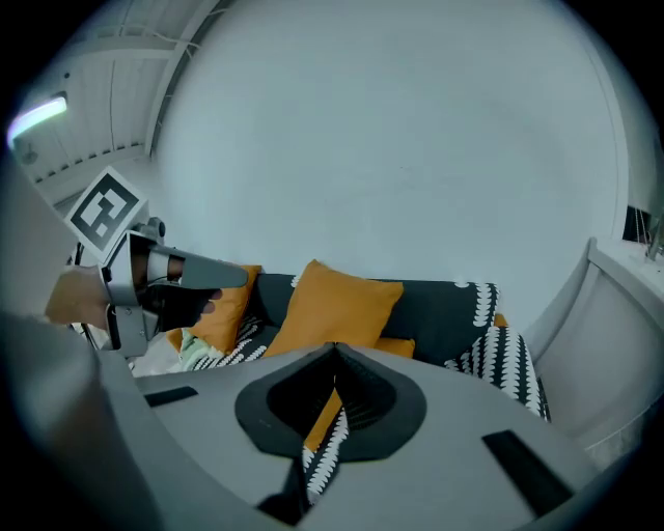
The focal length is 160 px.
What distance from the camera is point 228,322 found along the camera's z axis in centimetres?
73.0

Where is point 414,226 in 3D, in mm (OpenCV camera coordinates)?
(248, -120, 445)

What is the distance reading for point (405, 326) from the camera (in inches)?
19.33

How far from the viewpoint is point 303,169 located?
525 mm

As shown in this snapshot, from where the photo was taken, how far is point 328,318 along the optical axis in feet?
1.335

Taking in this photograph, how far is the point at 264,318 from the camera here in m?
0.918

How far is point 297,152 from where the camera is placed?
505 mm

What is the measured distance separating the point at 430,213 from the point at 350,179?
27.0 cm

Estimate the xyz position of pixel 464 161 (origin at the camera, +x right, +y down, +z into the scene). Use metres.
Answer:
(0.352, -0.282, 0.302)

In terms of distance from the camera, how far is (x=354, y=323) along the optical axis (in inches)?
15.10

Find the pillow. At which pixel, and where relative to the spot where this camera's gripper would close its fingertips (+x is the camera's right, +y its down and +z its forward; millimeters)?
[338, 303], offset (20, 50, 314)

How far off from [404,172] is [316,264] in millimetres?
440

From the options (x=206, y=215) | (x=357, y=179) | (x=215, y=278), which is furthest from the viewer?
(x=206, y=215)

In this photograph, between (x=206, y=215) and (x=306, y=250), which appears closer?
(x=306, y=250)

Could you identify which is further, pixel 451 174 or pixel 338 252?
pixel 338 252

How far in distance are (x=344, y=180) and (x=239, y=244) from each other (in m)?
0.797

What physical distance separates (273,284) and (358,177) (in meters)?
0.669

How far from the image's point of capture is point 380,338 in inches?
20.46
